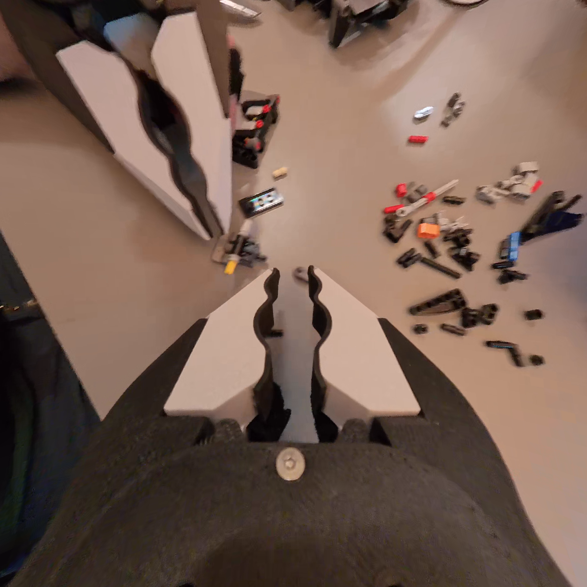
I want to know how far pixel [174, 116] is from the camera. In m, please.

0.175 m.

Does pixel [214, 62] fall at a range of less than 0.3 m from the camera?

Yes.

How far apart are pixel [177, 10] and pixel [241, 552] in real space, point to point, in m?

0.190 m.

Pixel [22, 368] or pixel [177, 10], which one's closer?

Pixel [177, 10].

